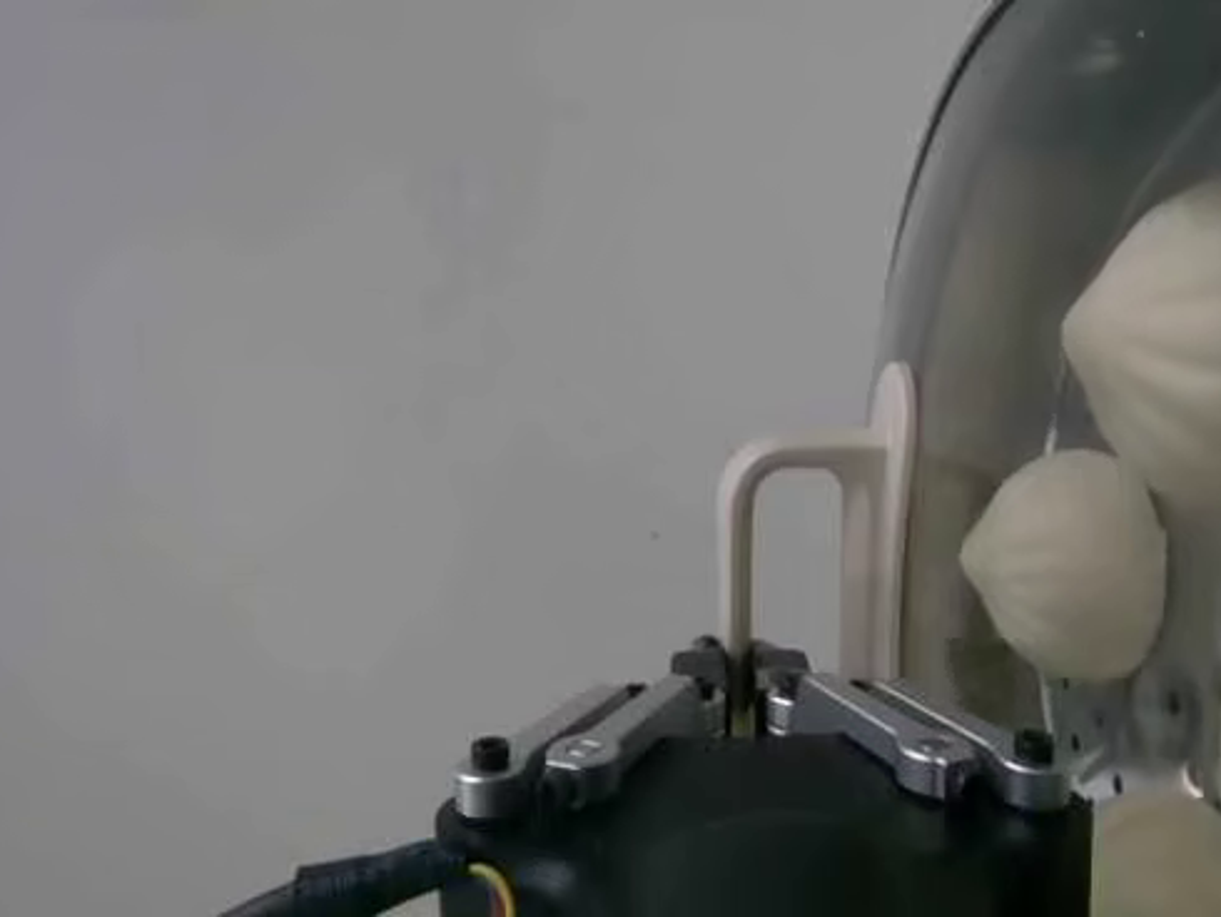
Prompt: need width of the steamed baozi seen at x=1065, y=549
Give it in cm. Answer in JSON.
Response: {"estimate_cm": 5.8}

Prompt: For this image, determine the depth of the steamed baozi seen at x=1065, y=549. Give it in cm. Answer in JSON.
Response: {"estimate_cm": 24.5}

